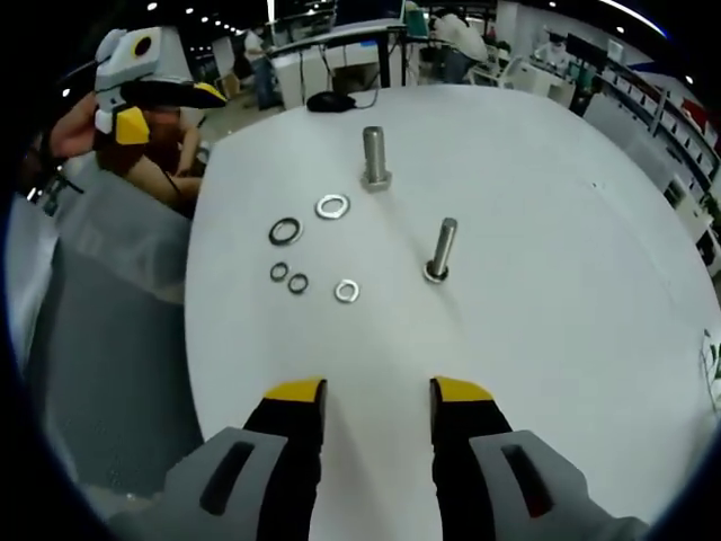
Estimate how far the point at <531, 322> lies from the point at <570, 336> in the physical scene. 4.5 centimeters.
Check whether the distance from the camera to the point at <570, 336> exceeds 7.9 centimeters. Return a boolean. True
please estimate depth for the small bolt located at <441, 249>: 15.2 centimeters.
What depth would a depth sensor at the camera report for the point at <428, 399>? 13.7 centimeters.
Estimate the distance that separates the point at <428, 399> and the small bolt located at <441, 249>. 9.9 centimeters.
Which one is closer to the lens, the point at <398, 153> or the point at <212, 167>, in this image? The point at <398, 153>.
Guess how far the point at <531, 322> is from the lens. 15.5 centimeters.
